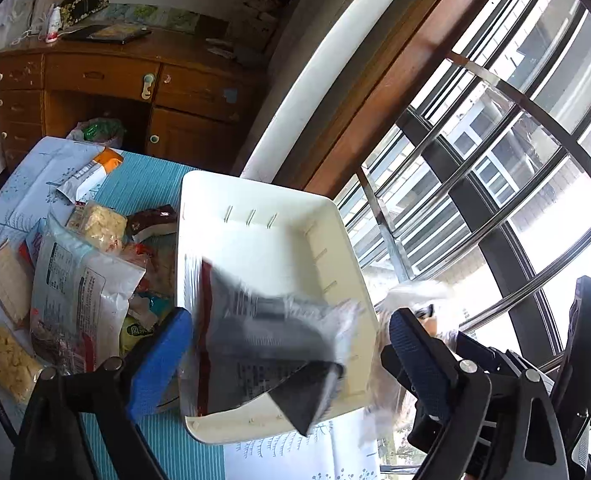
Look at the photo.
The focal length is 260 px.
Order the white bag near (77, 290) and point (255, 253) by distance to the camera: which is closest? Reply in plain English. Answer: The white bag near (77, 290) is nearer the lens.
Check if point (394, 205) is closer to camera than the bin near (334, 223). (Y/N) Answer: N
Seen from the camera, which is farther off, point (116, 104) or point (312, 143)? Reply in plain English. Answer: Point (116, 104) is farther.
Tell me how far it is between the white bag near (77, 290) and the bin near (334, 223). Reply in plain English. Answer: Best guess: 37.0 centimetres.
Which one's further back, point (423, 374) or point (425, 92)? Reply in plain English. Answer: It would be point (425, 92).
